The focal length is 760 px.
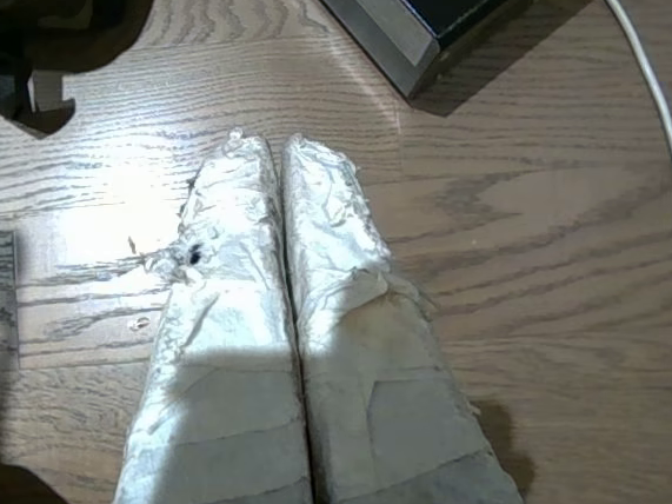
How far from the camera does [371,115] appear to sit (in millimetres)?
636

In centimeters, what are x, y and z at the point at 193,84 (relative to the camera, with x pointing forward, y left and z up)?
(62.5, 12.1, 14.1)

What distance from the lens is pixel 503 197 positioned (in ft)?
2.102

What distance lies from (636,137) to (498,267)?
15.5 centimetres

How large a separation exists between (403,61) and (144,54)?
0.719ft

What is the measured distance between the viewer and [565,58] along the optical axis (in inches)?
25.73

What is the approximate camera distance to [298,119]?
630mm

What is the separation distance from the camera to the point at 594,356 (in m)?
0.641

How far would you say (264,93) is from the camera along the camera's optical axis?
0.630 metres

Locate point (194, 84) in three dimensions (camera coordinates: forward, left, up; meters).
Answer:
(0.625, 0.120, 0.141)

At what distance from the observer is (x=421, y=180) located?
0.635 metres

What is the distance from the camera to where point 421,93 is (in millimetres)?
640

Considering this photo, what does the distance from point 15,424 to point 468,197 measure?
0.411 meters

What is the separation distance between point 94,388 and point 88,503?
0.298ft

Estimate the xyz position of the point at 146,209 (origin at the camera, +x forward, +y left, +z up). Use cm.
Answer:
(61.2, 15.8, 3.5)

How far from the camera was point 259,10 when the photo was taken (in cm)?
63.6

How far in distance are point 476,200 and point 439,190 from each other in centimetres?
3.0

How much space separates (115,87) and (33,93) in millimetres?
72
